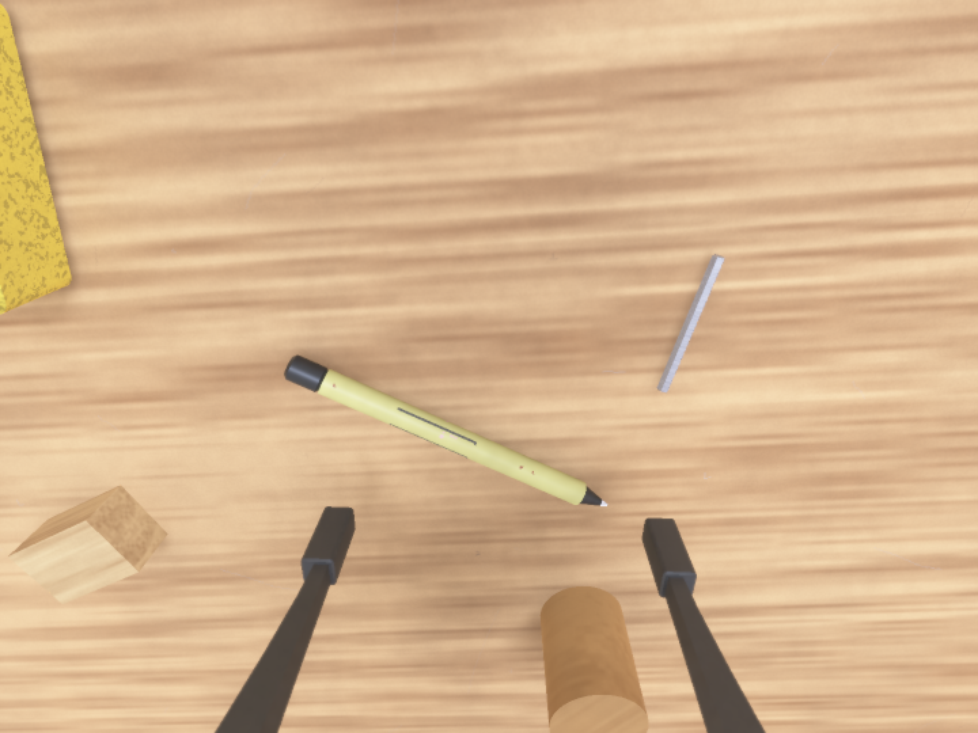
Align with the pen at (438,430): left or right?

Left.

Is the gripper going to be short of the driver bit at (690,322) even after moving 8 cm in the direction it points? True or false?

False.

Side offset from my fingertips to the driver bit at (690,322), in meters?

0.054 m right.

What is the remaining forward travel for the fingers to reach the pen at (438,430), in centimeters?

2.6 cm.

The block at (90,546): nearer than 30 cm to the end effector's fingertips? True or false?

True.

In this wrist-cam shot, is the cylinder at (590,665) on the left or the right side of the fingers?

Right.

